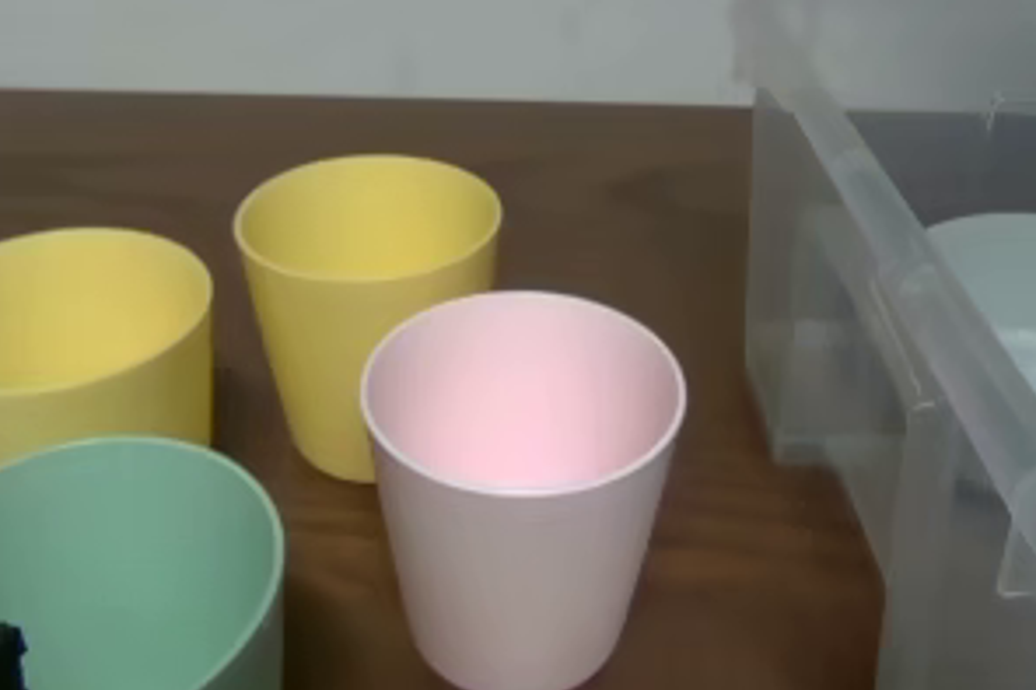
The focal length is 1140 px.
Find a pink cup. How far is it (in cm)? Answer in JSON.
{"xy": [523, 380], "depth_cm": 30.4}
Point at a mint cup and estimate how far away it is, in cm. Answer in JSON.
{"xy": [110, 548], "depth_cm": 25.3}
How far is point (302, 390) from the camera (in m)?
0.33
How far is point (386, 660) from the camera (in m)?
0.30
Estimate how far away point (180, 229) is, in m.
0.48
